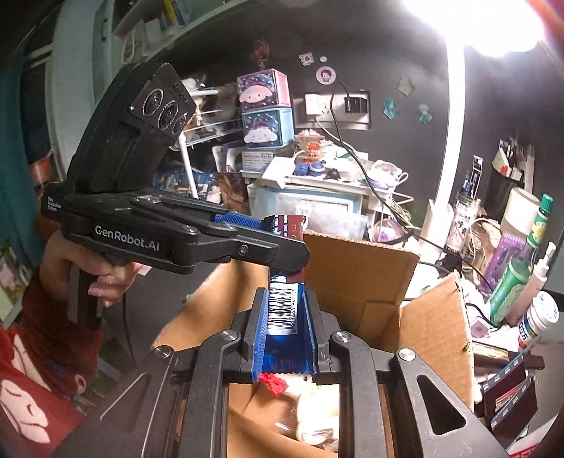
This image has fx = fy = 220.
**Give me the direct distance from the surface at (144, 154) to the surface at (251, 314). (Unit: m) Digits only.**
0.120

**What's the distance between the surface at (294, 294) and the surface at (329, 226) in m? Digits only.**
0.277

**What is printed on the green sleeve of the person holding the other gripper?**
The sleeve is red, not green.

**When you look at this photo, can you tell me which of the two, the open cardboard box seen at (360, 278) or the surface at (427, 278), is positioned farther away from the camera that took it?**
surface at (427, 278)

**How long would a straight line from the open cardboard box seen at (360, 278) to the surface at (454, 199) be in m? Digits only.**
0.361

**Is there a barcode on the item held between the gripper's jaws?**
Yes, a white label with a barcode is visible on it.

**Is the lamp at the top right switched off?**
No, it's lit.

